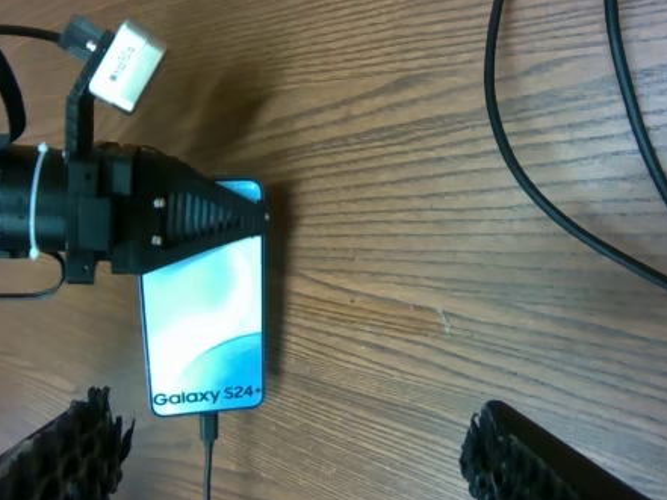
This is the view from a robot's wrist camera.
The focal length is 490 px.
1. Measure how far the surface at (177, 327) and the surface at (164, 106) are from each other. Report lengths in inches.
~7.7 in
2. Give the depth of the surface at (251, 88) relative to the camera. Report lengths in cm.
~34.1 cm
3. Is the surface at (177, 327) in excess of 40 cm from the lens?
No
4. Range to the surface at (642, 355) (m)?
~0.233 m
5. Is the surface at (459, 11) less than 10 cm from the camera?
No
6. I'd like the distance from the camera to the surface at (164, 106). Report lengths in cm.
~39.4 cm
